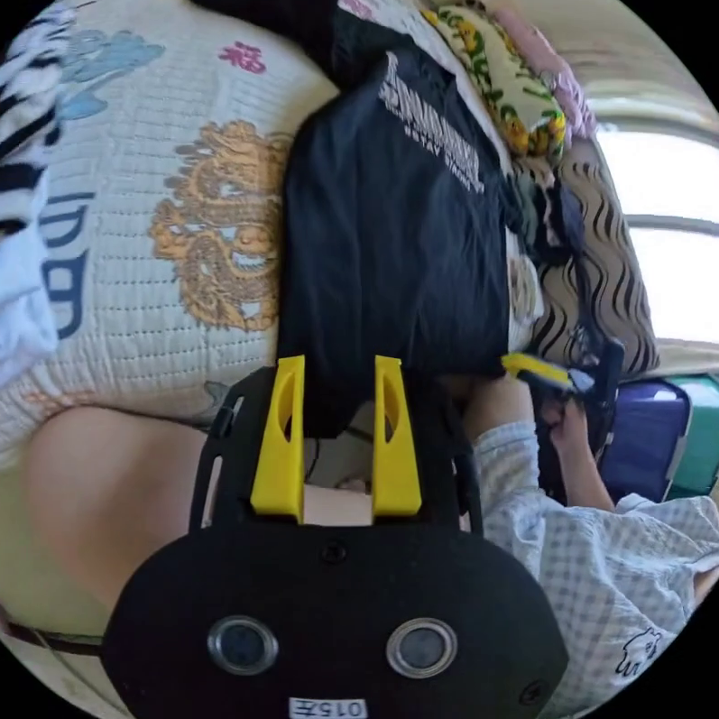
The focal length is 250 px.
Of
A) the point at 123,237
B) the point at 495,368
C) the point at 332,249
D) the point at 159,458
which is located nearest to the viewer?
the point at 123,237

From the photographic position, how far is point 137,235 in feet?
0.38

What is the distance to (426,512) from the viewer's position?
6.1 centimetres

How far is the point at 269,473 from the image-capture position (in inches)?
2.66

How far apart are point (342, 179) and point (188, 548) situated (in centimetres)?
31.3

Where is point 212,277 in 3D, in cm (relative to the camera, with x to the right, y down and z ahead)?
(-10.7, -6.0, 16.0)

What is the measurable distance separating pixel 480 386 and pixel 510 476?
0.28 meters

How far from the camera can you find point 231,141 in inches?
5.94

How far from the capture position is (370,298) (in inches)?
11.28

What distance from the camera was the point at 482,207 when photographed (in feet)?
1.64

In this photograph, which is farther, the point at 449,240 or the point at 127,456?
the point at 449,240

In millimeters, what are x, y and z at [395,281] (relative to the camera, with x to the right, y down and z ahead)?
(46, -97, 310)

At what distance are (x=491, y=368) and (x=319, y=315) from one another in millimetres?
530

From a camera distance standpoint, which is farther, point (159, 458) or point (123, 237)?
point (159, 458)

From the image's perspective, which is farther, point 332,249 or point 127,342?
point 332,249

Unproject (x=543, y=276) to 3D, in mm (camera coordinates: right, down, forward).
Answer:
(957, -415, 1077)

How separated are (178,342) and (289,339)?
94 mm

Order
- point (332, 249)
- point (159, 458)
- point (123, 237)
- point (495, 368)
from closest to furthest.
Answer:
point (123, 237) → point (159, 458) → point (332, 249) → point (495, 368)

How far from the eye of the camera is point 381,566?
0.147ft

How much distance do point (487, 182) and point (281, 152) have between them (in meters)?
0.61

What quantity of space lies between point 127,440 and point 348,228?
0.28 metres

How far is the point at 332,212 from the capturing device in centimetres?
23.3

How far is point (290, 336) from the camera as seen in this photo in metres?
0.22
